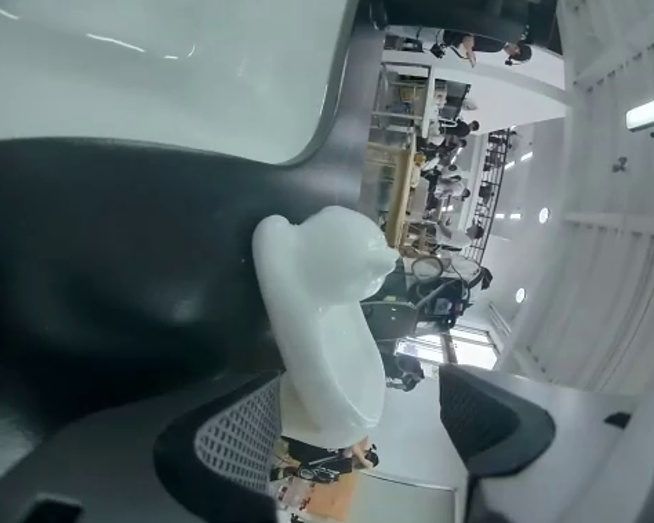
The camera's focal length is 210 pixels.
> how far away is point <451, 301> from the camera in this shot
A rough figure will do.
1.0 m.
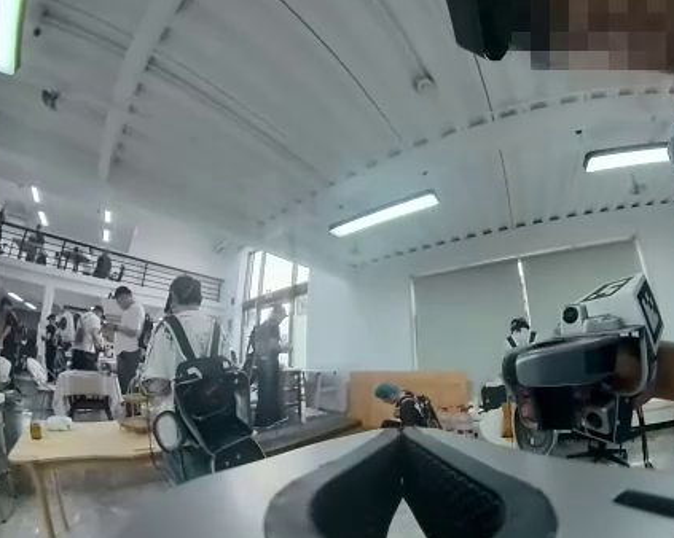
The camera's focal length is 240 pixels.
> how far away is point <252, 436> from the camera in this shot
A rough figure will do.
1.0 m.
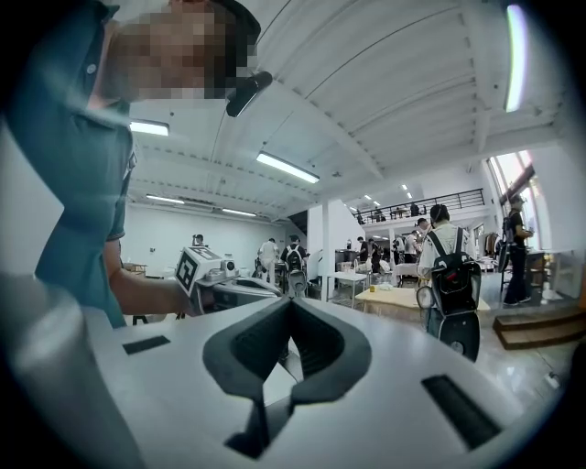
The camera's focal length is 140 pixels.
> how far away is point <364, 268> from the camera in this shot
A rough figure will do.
3.0 m.
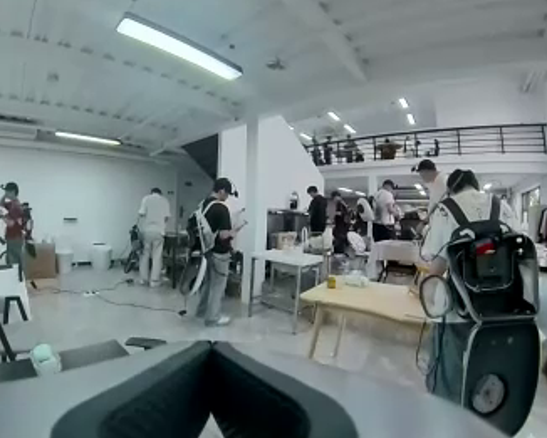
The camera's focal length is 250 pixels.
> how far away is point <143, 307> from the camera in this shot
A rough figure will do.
2.8 m.
